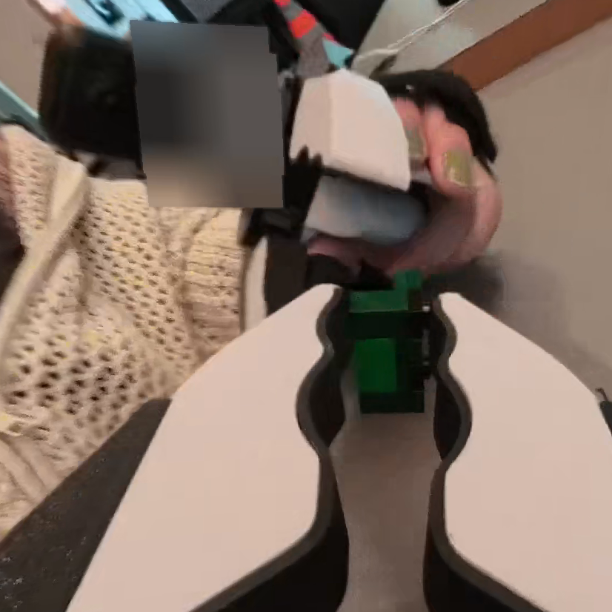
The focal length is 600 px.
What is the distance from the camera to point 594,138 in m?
0.304

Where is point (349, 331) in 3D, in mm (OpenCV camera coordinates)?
(11, 6, 132)

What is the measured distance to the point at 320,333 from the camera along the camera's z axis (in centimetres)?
11.0

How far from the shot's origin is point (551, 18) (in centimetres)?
39.7

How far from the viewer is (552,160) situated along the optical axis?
316 millimetres

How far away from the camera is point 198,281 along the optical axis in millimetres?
392

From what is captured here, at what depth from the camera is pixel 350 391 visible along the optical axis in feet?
0.997

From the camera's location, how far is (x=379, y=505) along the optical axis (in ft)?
0.776

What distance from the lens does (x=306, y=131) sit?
0.606 ft

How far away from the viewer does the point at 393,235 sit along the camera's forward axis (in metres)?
0.229
